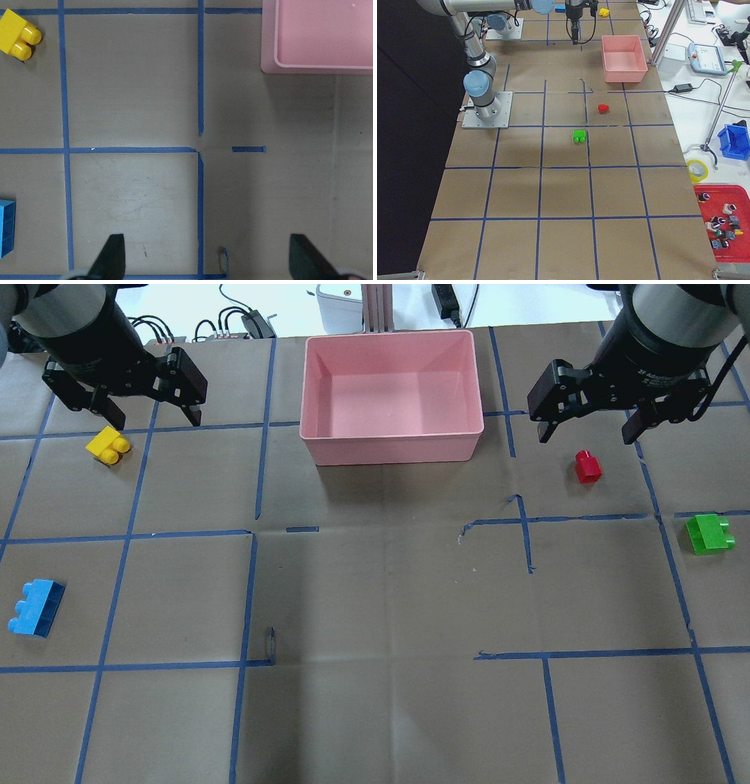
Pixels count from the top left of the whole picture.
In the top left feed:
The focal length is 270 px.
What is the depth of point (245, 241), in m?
0.499
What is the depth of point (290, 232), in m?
0.498
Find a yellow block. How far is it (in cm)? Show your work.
Location: (18, 35)
Edges: (5, 53), (26, 20)
Size in pixels = sqrt((26 - 5)^2 + (53 - 20)^2) = 39 px
Real size: about 6.3 cm
Depth = focal length * real size / size in pixels = 270 * 6.3 / 39 = 43.6 cm
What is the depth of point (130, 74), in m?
0.473
